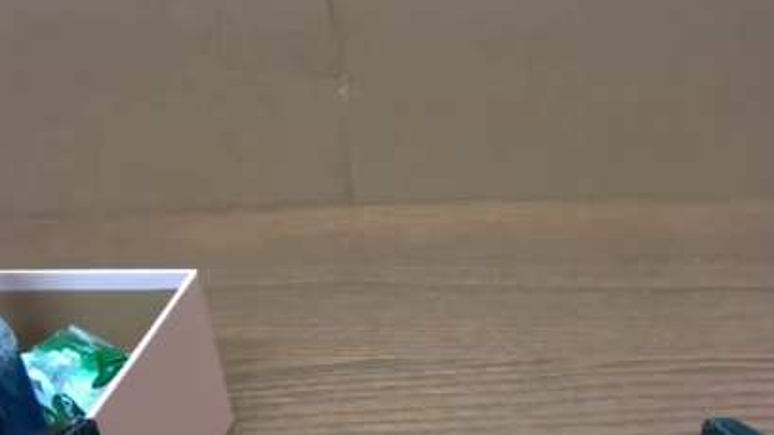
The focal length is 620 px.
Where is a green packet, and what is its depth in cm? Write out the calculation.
Position in the image: (75, 363)
Edges: (35, 388), (118, 351)
Apparent size = sqrt((118 - 35)^2 + (388 - 351)^2) = 91 px
Real size: about 4.2 cm
Depth = focal length * real size / apparent size = 620 * 4.2 / 91 = 28.6 cm
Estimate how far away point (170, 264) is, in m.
0.551
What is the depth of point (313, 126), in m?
0.604
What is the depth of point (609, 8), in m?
0.528
